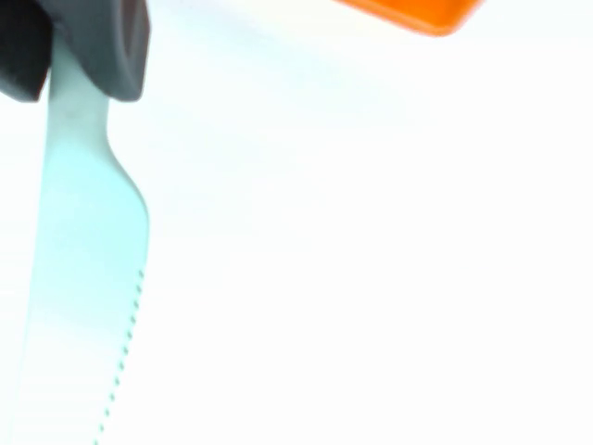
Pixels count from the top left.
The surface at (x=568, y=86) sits 401 mm from the camera.
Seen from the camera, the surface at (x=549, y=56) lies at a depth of 397 mm.
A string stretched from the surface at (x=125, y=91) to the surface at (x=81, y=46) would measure 17 mm.
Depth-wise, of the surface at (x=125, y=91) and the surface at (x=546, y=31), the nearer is the surface at (x=125, y=91).
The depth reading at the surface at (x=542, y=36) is 397 mm.
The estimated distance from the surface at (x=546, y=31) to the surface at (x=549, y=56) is 18 mm.
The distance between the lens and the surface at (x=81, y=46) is 92 mm.
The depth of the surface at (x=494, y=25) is 388 mm.
